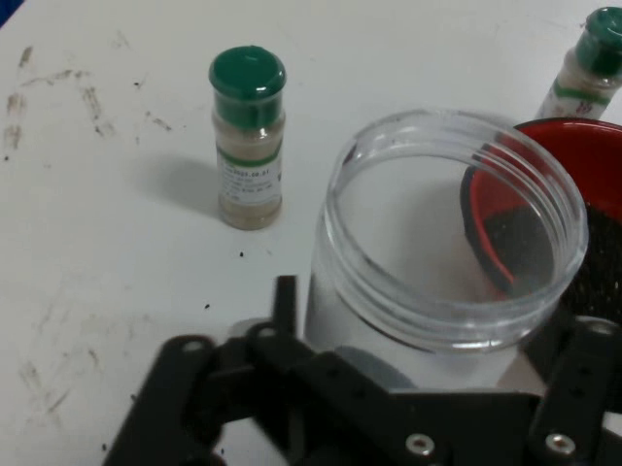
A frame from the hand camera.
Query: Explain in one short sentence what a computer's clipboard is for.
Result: It temporarily stores copied or cut data so that it can be pasted elsewhere.
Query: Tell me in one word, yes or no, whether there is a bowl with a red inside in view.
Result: Yes
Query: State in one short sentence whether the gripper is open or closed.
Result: The gripper is partly open, with its fingers around something.
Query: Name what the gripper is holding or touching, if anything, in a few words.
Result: A clear, open-topped jar
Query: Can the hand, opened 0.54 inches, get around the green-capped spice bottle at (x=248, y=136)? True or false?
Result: false
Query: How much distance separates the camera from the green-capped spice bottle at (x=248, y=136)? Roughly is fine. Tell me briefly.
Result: Roughly 11 inches from the viewpoint.
